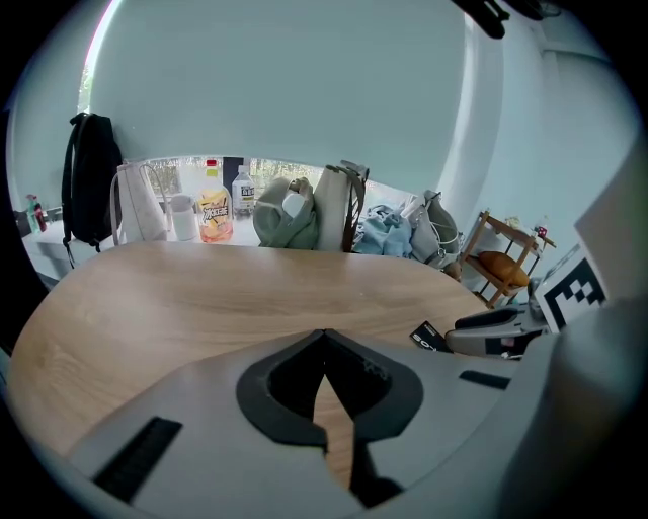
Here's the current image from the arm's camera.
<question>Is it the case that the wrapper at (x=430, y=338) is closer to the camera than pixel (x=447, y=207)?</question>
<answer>yes</answer>
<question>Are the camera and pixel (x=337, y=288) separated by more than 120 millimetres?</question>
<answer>yes</answer>
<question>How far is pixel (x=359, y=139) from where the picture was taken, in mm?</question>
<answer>443 millimetres</answer>
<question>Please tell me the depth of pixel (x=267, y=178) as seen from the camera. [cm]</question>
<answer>47.0 centimetres</answer>
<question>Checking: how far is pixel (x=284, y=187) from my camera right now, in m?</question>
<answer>0.473 metres</answer>
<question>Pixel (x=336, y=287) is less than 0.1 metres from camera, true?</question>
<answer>no</answer>
